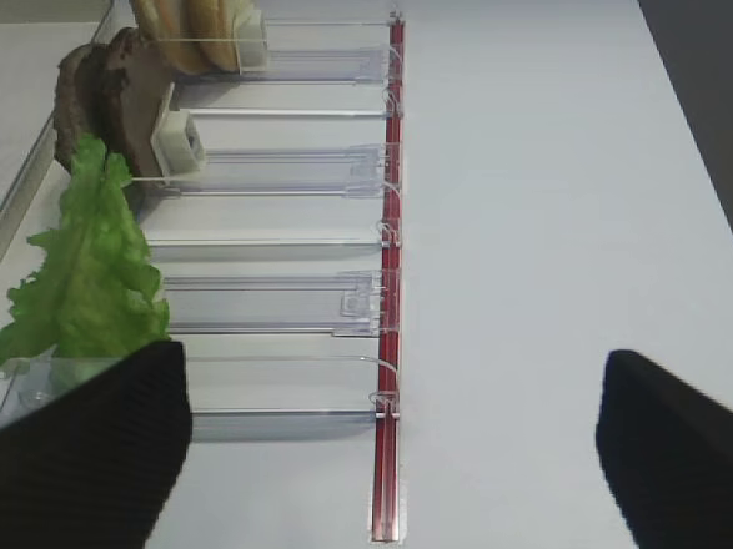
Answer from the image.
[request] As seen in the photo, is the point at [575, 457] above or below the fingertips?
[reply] Below
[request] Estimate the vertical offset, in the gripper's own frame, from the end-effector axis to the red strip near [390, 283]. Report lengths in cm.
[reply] Down by 7.5 cm
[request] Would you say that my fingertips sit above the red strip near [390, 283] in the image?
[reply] No
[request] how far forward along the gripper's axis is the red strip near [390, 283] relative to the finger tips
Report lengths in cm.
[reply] 20.7 cm
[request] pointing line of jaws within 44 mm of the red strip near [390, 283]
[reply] No
